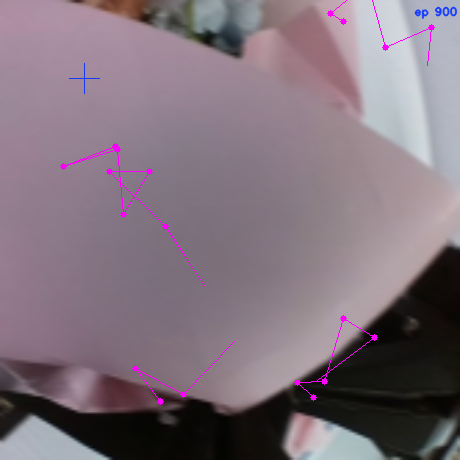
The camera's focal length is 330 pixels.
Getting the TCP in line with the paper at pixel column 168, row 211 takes 16 mm left and 52 mm up.
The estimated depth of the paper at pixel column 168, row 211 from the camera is 89 mm.
